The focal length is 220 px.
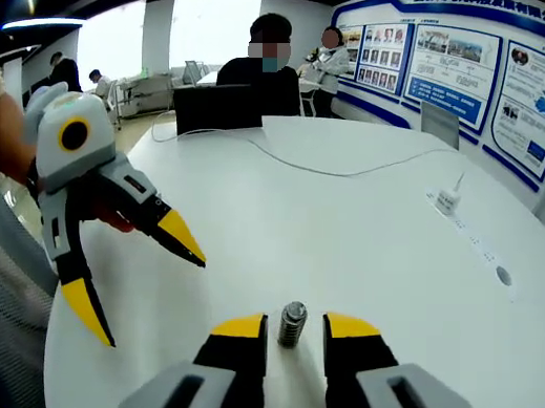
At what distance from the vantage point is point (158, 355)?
0.129 m

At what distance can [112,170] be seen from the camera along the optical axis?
0.156 meters

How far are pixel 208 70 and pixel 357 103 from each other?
2803 millimetres

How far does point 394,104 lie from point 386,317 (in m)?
3.020

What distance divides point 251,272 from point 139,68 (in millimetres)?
4966

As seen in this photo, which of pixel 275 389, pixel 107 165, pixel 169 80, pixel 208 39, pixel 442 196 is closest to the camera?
pixel 275 389

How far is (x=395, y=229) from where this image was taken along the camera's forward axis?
10.51 inches

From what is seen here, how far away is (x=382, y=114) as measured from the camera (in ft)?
8.743

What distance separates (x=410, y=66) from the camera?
1.932 m

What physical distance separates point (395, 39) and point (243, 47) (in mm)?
2839

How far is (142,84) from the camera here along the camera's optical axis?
3.464 metres

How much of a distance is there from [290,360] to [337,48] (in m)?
2.595

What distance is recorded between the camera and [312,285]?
197 mm

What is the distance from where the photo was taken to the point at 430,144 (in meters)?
0.675

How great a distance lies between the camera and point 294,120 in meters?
0.662

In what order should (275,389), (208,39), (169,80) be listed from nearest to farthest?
(275,389) < (208,39) < (169,80)

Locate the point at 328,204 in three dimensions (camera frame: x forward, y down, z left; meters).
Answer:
(0.304, 0.000, -0.078)

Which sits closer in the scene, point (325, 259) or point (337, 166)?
point (325, 259)

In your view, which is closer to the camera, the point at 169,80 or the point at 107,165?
the point at 107,165

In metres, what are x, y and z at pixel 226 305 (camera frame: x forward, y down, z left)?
(0.176, 0.088, 0.042)

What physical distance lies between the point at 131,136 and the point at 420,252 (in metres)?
3.769

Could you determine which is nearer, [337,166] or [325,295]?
[325,295]

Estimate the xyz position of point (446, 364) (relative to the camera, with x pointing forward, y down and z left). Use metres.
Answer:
(0.113, 0.148, -0.154)
